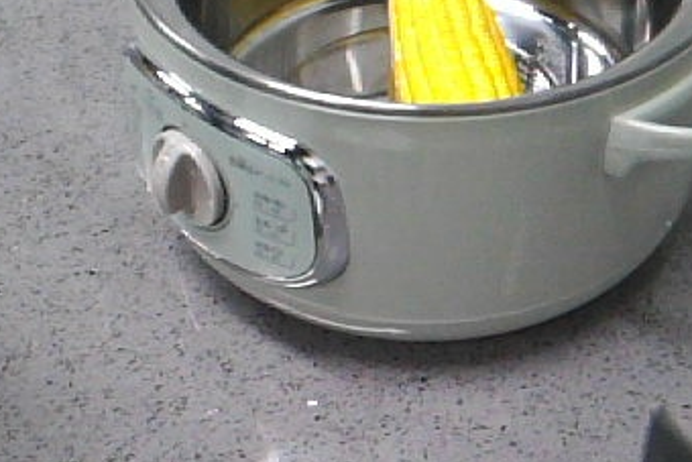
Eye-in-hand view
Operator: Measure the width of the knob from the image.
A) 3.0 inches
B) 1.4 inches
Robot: B) 1.4 inches
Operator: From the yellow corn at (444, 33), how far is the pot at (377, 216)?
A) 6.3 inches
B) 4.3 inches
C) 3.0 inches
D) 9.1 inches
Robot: B) 4.3 inches
